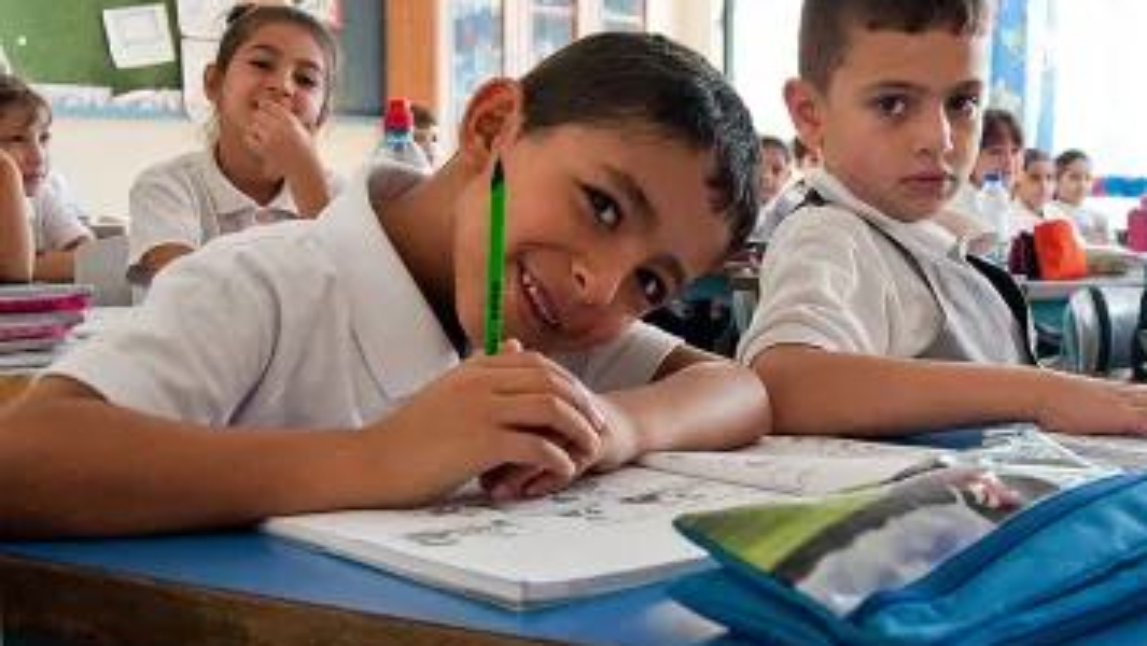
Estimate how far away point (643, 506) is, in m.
0.76
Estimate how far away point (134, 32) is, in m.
5.55
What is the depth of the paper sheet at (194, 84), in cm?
568.0
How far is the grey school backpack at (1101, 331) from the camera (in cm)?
246.3
